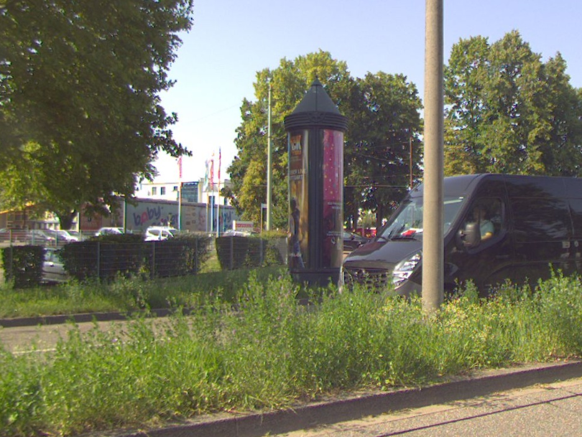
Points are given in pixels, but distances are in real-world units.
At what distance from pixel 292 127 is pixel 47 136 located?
9359 millimetres

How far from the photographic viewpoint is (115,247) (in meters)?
22.1

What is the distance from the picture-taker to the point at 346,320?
514 centimetres

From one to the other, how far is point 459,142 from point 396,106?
1185 centimetres

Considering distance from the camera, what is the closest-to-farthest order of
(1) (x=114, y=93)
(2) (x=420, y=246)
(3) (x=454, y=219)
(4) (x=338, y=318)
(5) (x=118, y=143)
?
(4) (x=338, y=318), (2) (x=420, y=246), (3) (x=454, y=219), (1) (x=114, y=93), (5) (x=118, y=143)

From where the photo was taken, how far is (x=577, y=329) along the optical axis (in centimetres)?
637

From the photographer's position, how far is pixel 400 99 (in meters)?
77.3

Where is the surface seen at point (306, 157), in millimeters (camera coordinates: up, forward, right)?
(1471, 15532, 434)

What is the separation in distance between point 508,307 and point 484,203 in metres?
4.34

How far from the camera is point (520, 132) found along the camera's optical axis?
61052mm

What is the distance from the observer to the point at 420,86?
6.18 m

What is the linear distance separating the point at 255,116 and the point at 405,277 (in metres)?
67.8

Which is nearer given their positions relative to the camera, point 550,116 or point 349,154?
point 550,116

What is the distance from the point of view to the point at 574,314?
21.7ft

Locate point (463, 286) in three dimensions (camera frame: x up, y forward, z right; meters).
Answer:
(-0.79, 7.21, 2.08)

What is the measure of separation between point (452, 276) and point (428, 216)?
5.74 feet

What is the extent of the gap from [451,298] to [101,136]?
49.9ft

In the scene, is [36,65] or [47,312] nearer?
[47,312]

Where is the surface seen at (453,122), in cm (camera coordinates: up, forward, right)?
(1017, 6654, 1809)

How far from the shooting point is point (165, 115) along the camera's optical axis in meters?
18.7

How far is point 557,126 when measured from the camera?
62.7 m

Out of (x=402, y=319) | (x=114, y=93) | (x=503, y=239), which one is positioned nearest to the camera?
(x=402, y=319)

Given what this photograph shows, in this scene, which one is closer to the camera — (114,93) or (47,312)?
(47,312)
